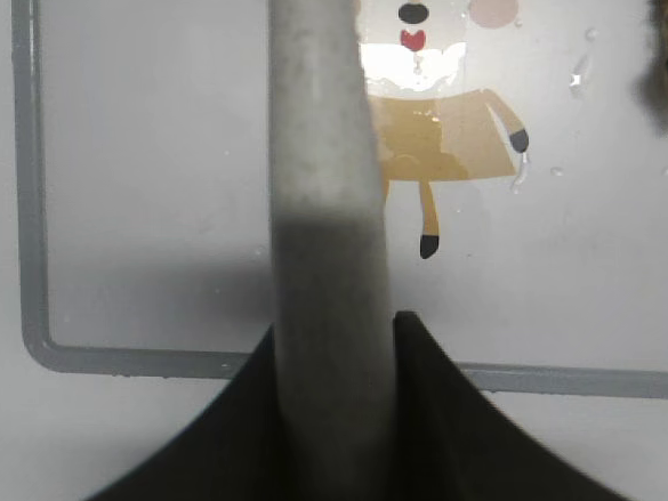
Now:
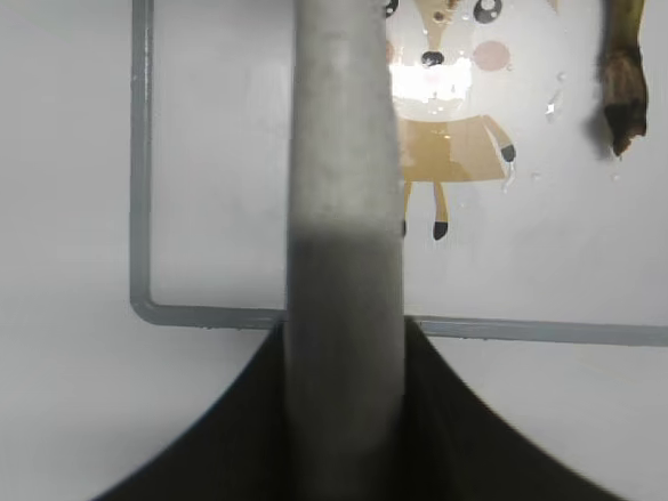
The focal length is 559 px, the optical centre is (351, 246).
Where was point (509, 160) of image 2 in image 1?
[521, 150]
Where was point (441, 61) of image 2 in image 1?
[425, 16]
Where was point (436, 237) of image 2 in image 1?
[424, 256]
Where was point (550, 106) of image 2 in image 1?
[576, 76]
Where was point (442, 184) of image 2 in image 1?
[430, 184]
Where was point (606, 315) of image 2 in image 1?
[652, 356]
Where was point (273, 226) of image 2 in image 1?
[206, 242]
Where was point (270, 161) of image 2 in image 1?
[199, 156]
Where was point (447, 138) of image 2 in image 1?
[435, 122]
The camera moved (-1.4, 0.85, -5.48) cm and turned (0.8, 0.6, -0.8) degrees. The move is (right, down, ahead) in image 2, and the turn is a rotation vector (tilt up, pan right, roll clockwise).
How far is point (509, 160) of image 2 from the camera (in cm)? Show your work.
In image 1: (521, 150)
Lens distortion: small
Without the rotation = (521, 150) rotated by (-0.8, -0.6, 0.8) degrees = (516, 161)
Parallax in x = 516 - 509 = 7 px, too small to triangulate
Estimated depth ~ 21.5 cm
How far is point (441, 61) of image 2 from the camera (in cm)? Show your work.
In image 1: (425, 16)
Lens distortion: small
Without the rotation = (425, 16) rotated by (-0.8, -0.6, 0.8) degrees = (422, 26)
Parallax in y = 26 - 61 = -35 px
Pixels from centre = 26 - 246 = -220 px
Depth = (focal length * move down - pixels from centre * move ahead) / parallax = (559 * 0.85 - (-220) * (-5.48)) / (-35) = (475.15 - 1205.6) / (-35) = -730.45 / (-35) = 20.9 cm
